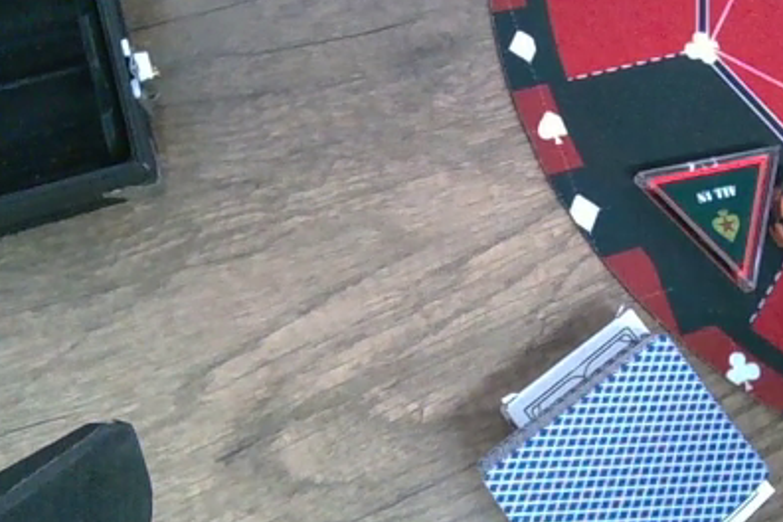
How far is the triangular all-in marker at pixel column 714, row 196 from my fingertips? Use a full sentence. Answer: Measured from the fingertips, the triangular all-in marker at pixel column 714, row 196 is 0.270 m away.
Is the black case at pixel column 2, row 78 positioned less than 0.73 m from the arm's fingertips? Write 1 for yes and 0 for no. Answer: 1
